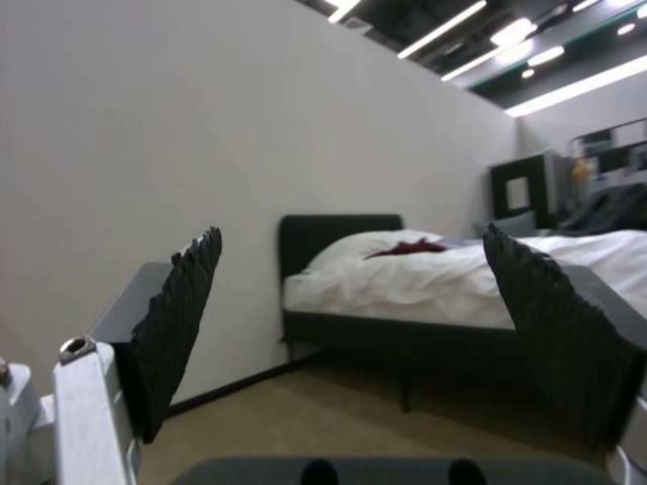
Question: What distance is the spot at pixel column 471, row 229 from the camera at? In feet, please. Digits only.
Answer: 13.6

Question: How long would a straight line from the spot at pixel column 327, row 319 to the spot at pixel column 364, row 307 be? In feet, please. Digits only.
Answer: 1.0

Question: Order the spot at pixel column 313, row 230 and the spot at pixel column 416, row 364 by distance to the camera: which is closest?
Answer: spot at pixel column 416, row 364

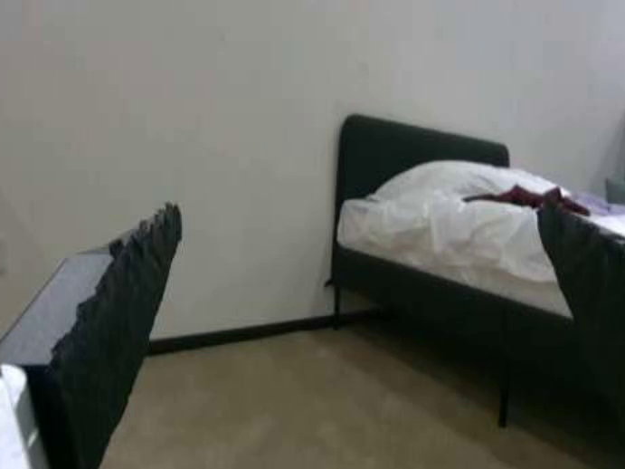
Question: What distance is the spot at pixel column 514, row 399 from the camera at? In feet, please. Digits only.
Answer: 5.1

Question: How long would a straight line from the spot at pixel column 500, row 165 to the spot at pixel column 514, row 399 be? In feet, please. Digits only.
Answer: 5.2

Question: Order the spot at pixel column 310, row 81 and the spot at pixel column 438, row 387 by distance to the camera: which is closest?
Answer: spot at pixel column 438, row 387

